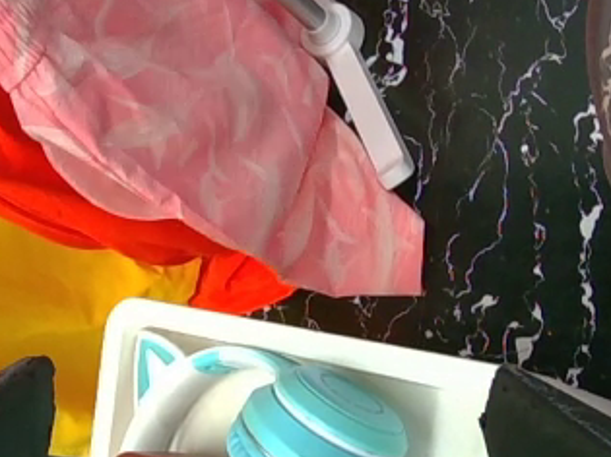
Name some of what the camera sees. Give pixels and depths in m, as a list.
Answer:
- worktop (495,33): 0.690 m
- headphones (321,450): 0.318 m

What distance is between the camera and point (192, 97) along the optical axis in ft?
1.810

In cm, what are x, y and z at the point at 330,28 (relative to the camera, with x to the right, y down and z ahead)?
(2.3, -19.1, 74.2)

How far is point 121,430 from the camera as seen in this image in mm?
448

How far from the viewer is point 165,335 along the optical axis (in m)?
0.441

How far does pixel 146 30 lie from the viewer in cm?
53.9

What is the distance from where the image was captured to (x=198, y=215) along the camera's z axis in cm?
51.7

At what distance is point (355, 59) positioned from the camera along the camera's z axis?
0.737 meters

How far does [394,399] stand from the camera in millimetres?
381

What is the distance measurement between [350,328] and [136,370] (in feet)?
0.903

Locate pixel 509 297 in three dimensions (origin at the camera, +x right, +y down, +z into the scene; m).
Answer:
(0.164, 0.056, 0.619)

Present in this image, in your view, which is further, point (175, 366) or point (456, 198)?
point (456, 198)

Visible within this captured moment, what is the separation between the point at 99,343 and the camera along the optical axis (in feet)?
2.372

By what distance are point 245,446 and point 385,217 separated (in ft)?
1.230

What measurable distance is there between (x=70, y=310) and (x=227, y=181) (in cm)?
24.6

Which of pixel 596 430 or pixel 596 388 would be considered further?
pixel 596 388

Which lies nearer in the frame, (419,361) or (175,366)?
(419,361)

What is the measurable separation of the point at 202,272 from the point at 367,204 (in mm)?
197
